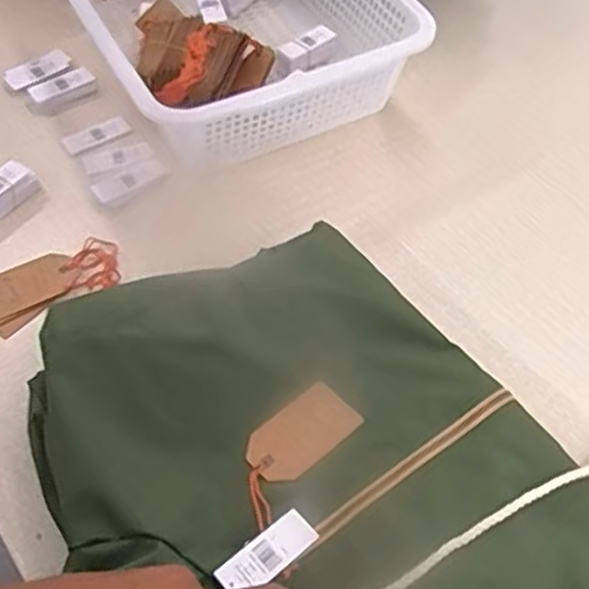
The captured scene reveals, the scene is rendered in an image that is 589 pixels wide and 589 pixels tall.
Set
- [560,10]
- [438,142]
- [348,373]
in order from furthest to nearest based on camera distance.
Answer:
[560,10]
[438,142]
[348,373]

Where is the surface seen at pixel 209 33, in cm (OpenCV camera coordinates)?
(-10.6, -32.7, 89.6)

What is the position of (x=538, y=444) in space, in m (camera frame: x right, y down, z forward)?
(0.209, 0.128, 0.601)

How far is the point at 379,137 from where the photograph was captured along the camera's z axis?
2.988ft

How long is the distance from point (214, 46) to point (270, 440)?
515 mm

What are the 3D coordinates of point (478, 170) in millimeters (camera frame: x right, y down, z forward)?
(231, -155, 885)

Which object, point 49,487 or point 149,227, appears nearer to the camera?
point 49,487

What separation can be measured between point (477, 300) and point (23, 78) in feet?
2.117

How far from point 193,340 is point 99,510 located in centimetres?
16.2

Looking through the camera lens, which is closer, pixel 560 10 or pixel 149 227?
pixel 149 227

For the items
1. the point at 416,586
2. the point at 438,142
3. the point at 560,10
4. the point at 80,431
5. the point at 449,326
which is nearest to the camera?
the point at 416,586

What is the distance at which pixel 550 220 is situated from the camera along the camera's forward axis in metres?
0.839

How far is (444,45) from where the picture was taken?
3.517 ft

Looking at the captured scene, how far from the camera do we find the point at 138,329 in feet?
2.048

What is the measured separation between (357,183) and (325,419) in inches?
13.59

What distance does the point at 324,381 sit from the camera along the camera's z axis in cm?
64.4

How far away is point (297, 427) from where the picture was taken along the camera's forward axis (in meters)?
0.622

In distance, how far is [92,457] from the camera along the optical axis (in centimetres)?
57.8

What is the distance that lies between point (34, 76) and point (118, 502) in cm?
62.0

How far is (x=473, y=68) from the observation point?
1.049 meters

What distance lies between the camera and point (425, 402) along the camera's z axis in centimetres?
62.7

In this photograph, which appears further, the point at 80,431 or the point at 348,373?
the point at 348,373

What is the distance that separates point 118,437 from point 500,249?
0.473 meters
